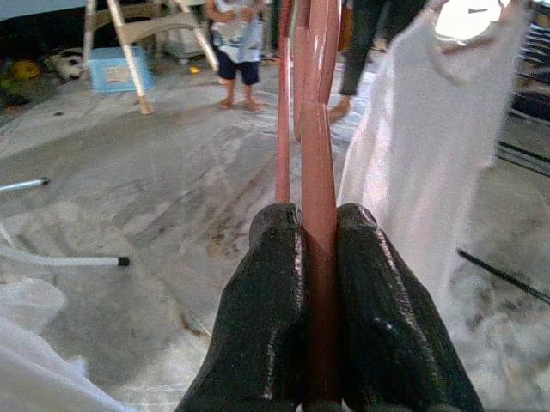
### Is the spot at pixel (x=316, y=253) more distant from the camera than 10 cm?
No.

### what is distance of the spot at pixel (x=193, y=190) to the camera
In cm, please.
~124 cm.

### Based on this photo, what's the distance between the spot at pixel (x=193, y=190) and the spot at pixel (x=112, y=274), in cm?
~40 cm.

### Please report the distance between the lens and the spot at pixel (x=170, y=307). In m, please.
~0.91 m.

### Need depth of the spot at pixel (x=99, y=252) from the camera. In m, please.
~1.02 m.

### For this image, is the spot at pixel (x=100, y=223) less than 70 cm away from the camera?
No.

